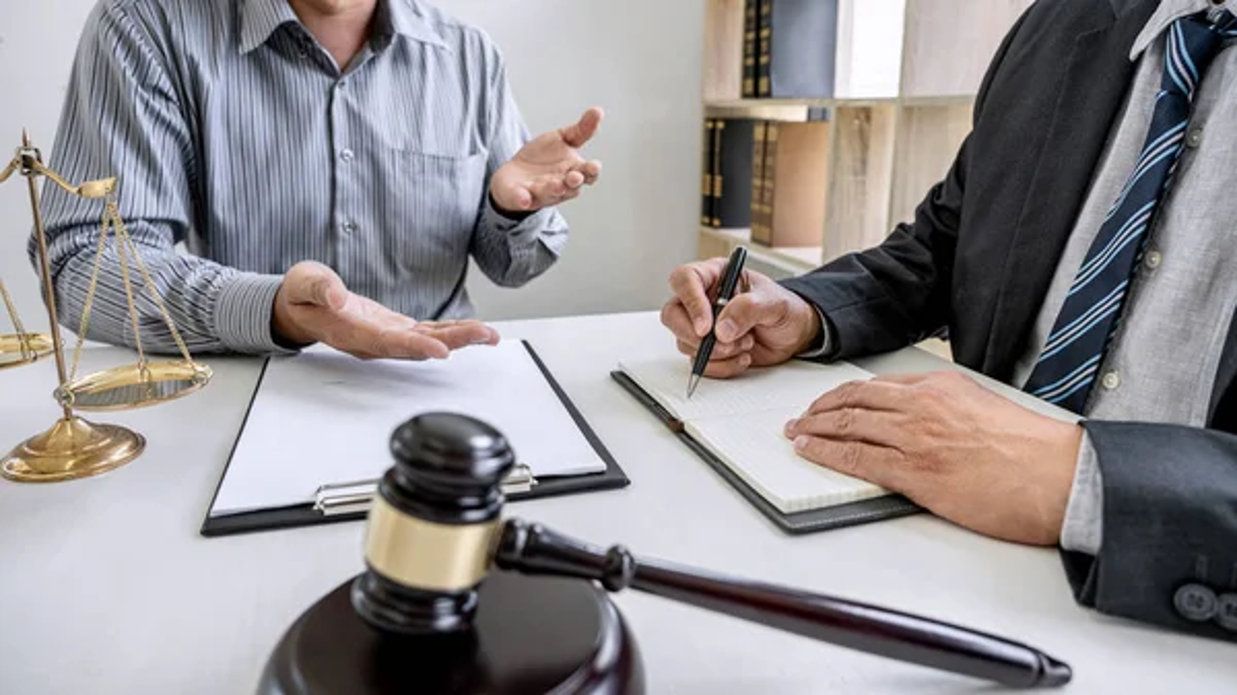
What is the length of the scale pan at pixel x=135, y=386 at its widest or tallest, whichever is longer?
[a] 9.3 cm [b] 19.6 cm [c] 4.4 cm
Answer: [a] 9.3 cm
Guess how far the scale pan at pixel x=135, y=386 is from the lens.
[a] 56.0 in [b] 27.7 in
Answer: [b] 27.7 in
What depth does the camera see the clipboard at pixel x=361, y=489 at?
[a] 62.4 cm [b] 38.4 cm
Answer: [a] 62.4 cm
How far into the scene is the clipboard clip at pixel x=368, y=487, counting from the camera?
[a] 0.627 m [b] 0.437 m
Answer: [a] 0.627 m
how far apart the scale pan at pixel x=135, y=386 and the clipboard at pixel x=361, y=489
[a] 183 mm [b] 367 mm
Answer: [a] 183 mm
